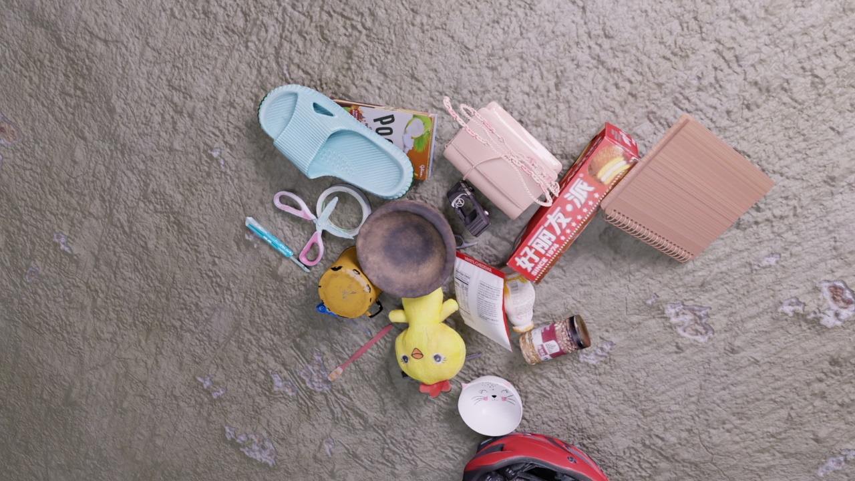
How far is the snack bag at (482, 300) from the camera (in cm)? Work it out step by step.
Endpoints: (456, 251), (511, 350)
Real span ≈ 18.5 cm
Span in the image = sqrt((511 - 456)^2 + (350 - 251)^2) = 113 px
Focal length ≈ 610 px
Depth = focal length * real span / span in the image = 610 * 18.5 / 113 = 99.9 cm
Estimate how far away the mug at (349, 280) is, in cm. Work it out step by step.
Endpoints: (342, 252), (378, 313)
Real span ≈ 12.4 cm
Span in the image = sqrt((378 - 342)^2 + (313 - 252)^2) = 71 px
Depth = focal length * real span / span in the image = 610 * 12.4 / 71 = 106.5 cm
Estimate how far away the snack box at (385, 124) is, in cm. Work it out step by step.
Endpoints: (332, 100), (437, 116)
Real span ≈ 17.0 cm
Span in the image = sqrt((437 - 332)^2 + (116 - 100)^2) = 106 px
Depth = focal length * real span / span in the image = 610 * 17.0 / 106 = 97.8 cm
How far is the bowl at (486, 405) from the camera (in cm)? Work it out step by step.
Endpoints: (457, 407), (523, 407)
Real span ≈ 11.7 cm
Span in the image = 523 - 457 = 66 px
Depth = focal length * real span / span in the image = 610 * 11.7 / 66 = 108.1 cm
